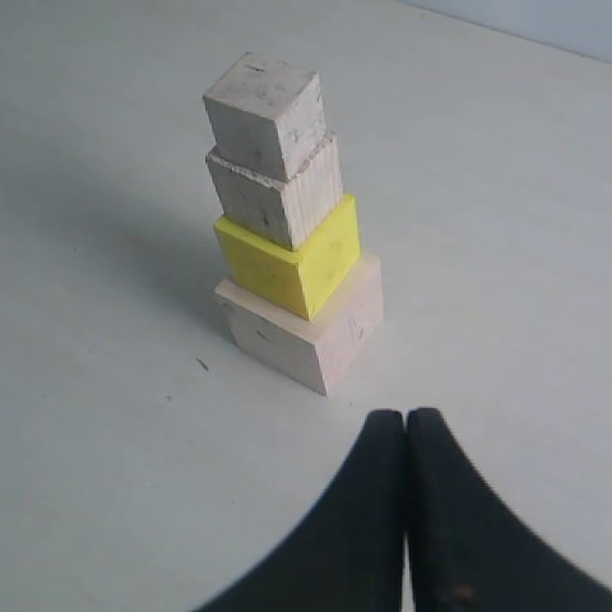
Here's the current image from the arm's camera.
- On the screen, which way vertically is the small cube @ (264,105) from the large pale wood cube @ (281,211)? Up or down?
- up
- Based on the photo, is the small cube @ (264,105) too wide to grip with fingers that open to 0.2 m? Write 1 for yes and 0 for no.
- 0
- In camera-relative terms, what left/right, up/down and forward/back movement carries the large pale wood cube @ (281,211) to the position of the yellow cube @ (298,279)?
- 0.004 m right, 0.035 m down, 0.035 m forward
